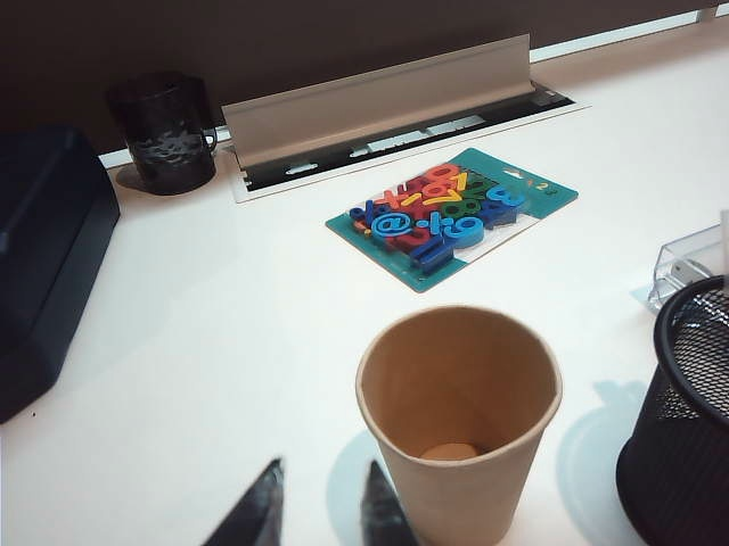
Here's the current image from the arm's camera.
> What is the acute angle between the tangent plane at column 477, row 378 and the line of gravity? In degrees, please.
4 deg.
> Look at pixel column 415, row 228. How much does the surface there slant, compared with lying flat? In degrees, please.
1 deg.
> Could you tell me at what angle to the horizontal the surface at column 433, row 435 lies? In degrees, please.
84 deg.
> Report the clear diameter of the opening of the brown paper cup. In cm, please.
7 centimeters.
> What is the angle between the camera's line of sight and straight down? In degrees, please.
51 deg.
